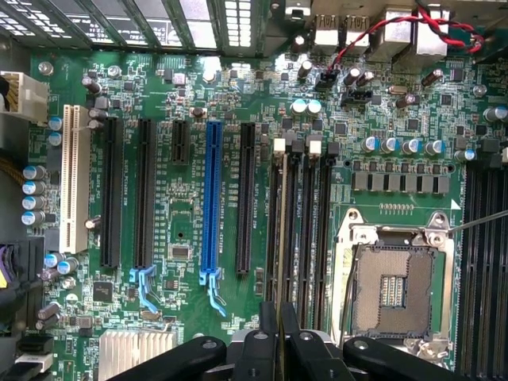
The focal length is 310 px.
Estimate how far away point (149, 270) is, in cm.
18.7
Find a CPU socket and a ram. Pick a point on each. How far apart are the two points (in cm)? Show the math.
CPU socket: at (392, 289), depth ≈ 19.7 cm
Ram: at (279, 238), depth ≈ 19.3 cm
Difference in the image plane ≈ 7.9 cm
Depth difference = 19.7 - 19.3 = 0.4 cm
Distance = √(difference in the image plane² + depth difference²) = √(7.9² + 0.4²) = 7.9 cm
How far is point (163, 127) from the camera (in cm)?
19.4
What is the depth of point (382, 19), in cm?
17.2
